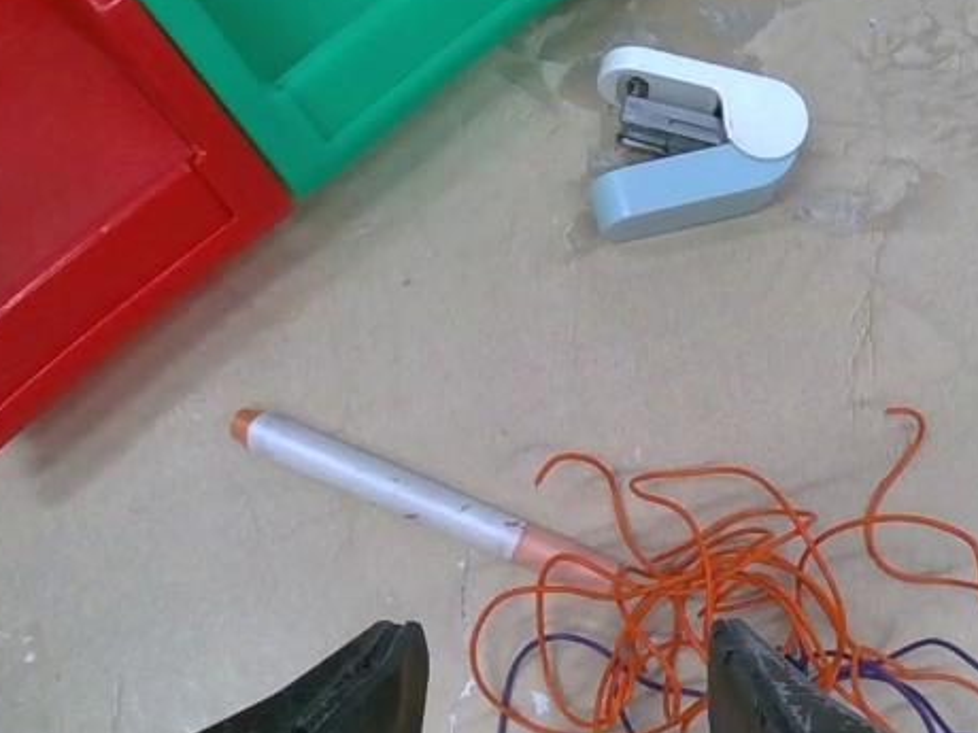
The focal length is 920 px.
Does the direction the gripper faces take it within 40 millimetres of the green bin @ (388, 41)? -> no
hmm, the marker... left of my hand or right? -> left
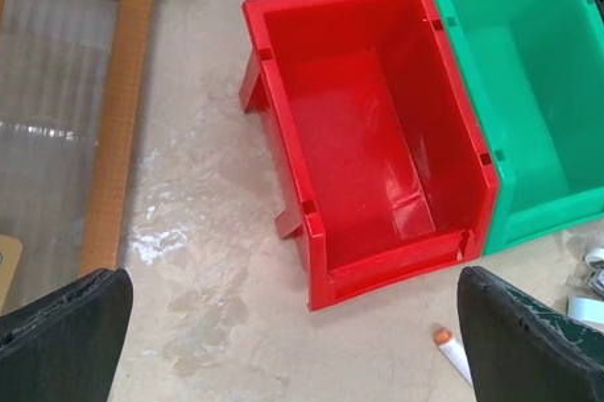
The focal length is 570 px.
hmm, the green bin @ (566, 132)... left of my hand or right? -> right
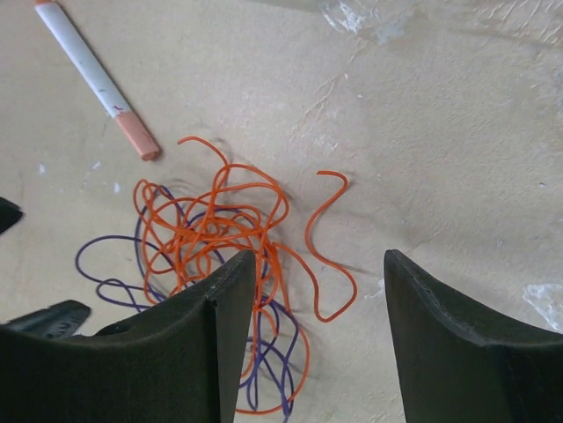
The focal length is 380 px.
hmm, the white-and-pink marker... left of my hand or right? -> left
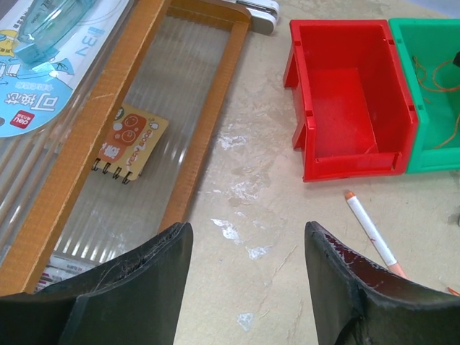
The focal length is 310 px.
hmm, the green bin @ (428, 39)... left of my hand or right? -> right
